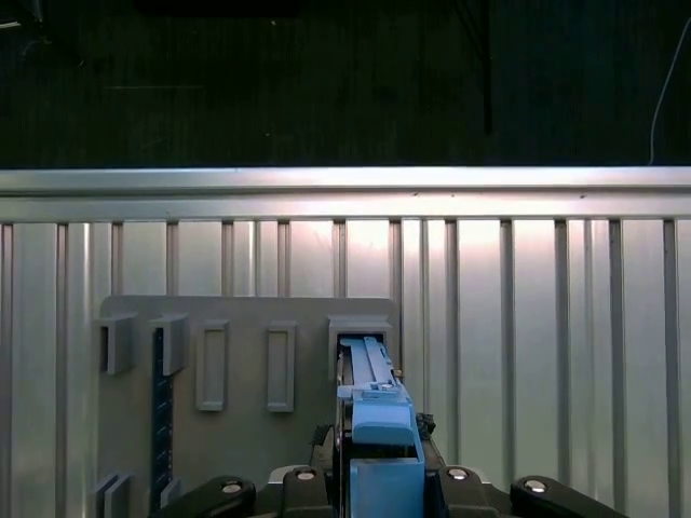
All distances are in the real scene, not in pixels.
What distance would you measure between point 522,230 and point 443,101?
92.4 cm

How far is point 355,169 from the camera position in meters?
0.303

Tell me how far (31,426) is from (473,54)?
1.209 meters

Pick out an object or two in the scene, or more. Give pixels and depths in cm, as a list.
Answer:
- holder (248, 324): 29.3 cm
- disk (378, 416): 13.2 cm

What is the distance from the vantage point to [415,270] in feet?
0.998

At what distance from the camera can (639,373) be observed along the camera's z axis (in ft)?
0.997

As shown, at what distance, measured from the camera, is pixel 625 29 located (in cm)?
114.4

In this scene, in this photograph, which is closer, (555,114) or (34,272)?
(34,272)

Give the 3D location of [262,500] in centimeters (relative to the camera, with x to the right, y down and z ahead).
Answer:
(-2.1, 6.1, 11.0)

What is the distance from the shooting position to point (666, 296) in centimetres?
30.6

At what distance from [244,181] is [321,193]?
55mm

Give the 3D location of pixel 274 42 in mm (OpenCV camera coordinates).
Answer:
(-184, -590, 1127)

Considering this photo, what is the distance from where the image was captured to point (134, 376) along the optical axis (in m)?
0.293

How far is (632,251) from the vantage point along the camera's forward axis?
306mm

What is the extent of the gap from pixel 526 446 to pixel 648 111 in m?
1.215

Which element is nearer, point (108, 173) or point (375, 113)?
point (108, 173)

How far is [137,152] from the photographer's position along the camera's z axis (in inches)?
44.09

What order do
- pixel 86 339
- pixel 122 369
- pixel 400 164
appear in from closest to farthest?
pixel 122 369, pixel 86 339, pixel 400 164
